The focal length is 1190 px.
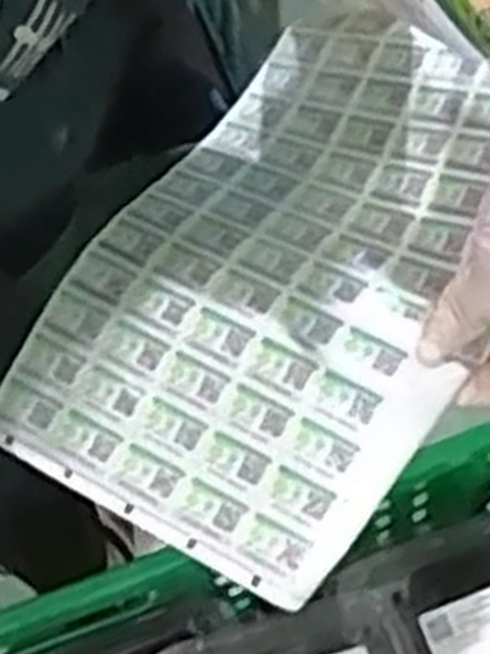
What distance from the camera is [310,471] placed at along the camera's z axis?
1.492 ft

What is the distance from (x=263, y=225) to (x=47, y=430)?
119mm

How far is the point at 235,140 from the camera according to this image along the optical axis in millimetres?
540

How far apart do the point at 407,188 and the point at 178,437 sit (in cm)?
14.0

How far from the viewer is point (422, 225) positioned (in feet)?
1.58

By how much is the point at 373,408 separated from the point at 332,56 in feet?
0.60

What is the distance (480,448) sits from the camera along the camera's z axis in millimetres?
618

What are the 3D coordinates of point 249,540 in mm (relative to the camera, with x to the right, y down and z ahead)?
(2, 80, 459)

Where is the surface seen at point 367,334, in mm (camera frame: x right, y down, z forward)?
(47, 3, 458)

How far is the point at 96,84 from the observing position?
490mm

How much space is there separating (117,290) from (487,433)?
0.23 m

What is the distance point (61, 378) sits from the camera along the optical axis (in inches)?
18.96

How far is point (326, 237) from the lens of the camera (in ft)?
1.60

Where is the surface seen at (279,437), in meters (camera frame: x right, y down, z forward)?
(0.014, 0.042, 0.459)

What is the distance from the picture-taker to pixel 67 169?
50.6 centimetres

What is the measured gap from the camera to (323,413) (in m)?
0.46

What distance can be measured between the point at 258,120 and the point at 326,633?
0.891 ft

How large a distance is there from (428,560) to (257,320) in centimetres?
30.0
